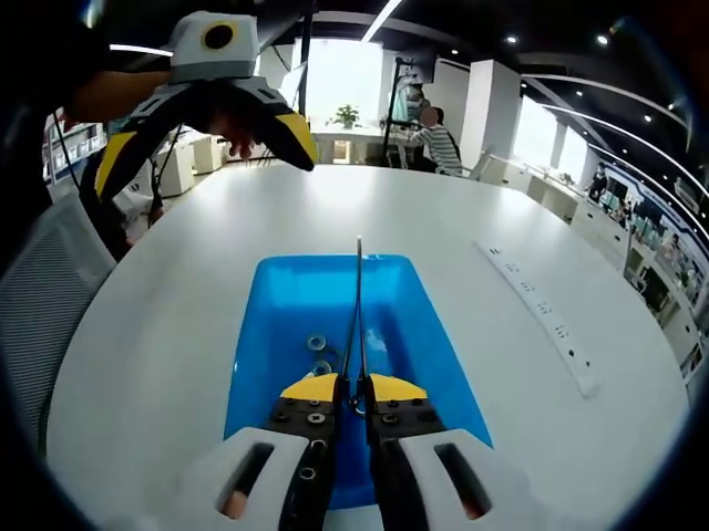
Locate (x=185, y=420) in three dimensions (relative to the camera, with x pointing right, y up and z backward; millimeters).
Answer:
(-119, -105, -104)

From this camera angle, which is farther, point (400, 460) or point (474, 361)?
point (474, 361)

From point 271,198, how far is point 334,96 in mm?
3664

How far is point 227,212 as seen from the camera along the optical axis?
14.08 inches

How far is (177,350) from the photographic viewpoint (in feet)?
0.48

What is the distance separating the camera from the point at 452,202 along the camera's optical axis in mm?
485

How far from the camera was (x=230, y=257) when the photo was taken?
257 mm

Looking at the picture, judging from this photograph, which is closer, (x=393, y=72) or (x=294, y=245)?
(x=294, y=245)

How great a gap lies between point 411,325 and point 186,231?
13.99 inches

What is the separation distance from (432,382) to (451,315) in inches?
3.85

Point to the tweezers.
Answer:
(358,321)

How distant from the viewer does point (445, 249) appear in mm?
314

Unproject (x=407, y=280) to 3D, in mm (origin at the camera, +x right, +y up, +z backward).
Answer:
(40, -8, -183)

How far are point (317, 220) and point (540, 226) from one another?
566 millimetres

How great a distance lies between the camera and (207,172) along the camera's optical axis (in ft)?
10.34

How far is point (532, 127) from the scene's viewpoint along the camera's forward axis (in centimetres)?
293.6

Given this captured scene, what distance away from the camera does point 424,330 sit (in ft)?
0.49

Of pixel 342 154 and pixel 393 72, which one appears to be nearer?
pixel 393 72
